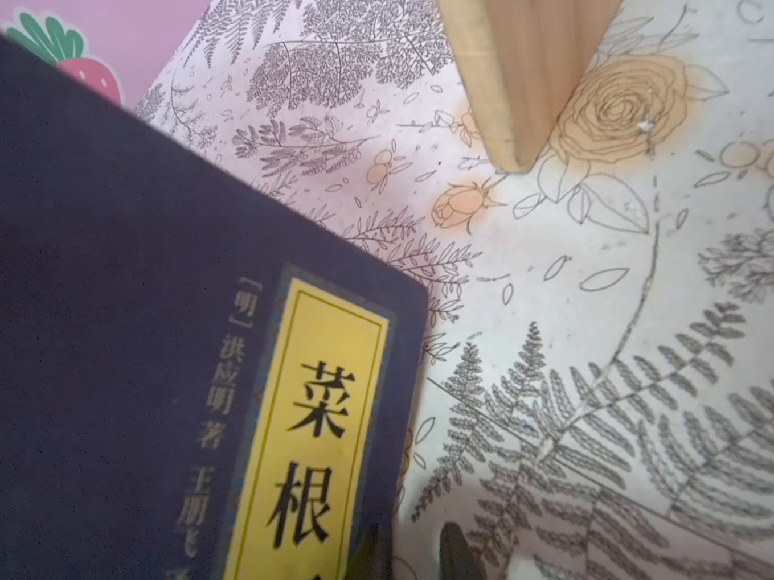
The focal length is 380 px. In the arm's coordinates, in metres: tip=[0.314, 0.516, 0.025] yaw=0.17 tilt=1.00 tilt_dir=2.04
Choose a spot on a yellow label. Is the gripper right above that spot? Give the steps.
Yellow label: at (290, 532)
Going straight down, the gripper lands at: (422, 549)
Offset right in the picture: about -0.016 m
Offset up in the picture: about 0.004 m
Picture right, in the arm's axes = (cos(yaw), sin(yaw)) = (cos(0.17), sin(0.17)) = (0.986, 0.169)
Picture up, in the arm's axes = (-sin(yaw), cos(yaw)) = (-0.169, 0.986)
Move = offset right * picture right + offset up * picture up = -0.016 * (0.986, 0.169) + 0.004 * (-0.169, 0.986) = (-0.016, 0.001) m
Target = tip + move = (0.314, 0.516) + (-0.016, 0.001) = (0.298, 0.517) m
Length of the move = sqrt((-0.016)^2 + 0.001^2) = 0.016 m
Lined up (within 0.02 m)? 0.016 < 0.02, so yes
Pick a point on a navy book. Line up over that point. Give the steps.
Navy book: at (146, 357)
Going straight down, the gripper lands at: (422, 549)
Offset right in the picture: about -0.023 m
Offset up in the picture: about 0.030 m
Picture right, in the arm's axes = (cos(yaw), sin(yaw)) = (cos(0.17), sin(0.17)) = (0.986, 0.169)
Picture up, in the arm's axes = (-sin(yaw), cos(yaw)) = (-0.169, 0.986)
Move = offset right * picture right + offset up * picture up = -0.023 * (0.986, 0.169) + 0.030 * (-0.169, 0.986) = (-0.028, 0.026) m
Target = tip + move = (0.314, 0.516) + (-0.028, 0.026) = (0.286, 0.542) m
Length of the move = sqrt((-0.028)^2 + 0.026^2) = 0.038 m
Lined up to begin with (within 0.02 m)? 0.038 >= 0.02, so no
